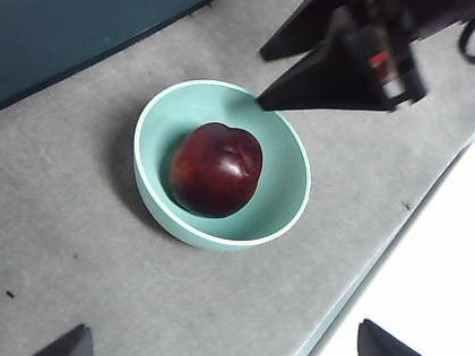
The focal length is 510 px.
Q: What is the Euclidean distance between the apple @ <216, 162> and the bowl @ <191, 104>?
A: It's about 0.058 metres.
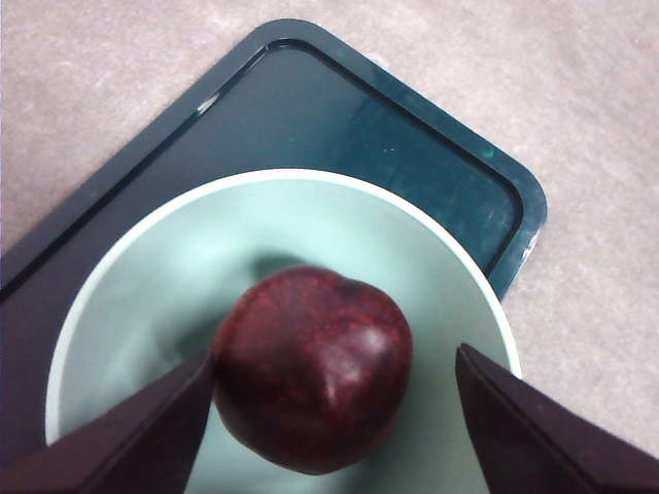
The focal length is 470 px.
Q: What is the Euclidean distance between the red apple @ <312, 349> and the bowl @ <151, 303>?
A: It's about 0.057 metres.
